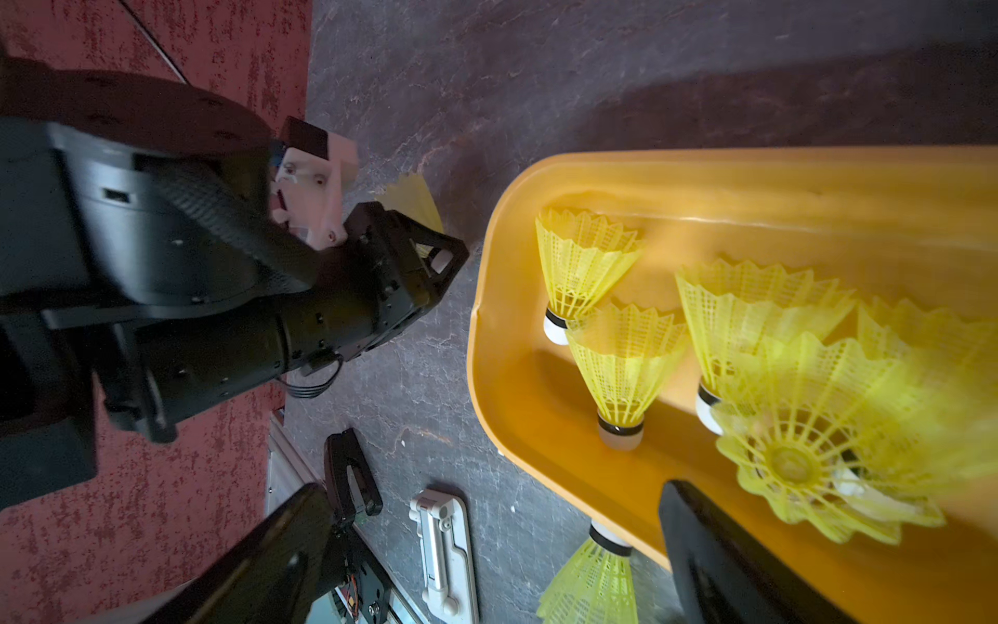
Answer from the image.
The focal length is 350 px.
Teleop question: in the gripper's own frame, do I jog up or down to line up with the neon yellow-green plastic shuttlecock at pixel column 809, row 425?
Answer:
Down
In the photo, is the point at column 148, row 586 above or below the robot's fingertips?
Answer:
Below
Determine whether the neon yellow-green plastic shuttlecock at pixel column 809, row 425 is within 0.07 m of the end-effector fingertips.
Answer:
No
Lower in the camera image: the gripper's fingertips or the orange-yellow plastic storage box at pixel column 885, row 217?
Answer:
The gripper's fingertips
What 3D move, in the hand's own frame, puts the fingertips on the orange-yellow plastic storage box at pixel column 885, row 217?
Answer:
Right 0.159 m, up 0.054 m and forward 0.081 m
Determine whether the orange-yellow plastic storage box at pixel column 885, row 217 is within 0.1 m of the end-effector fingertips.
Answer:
No
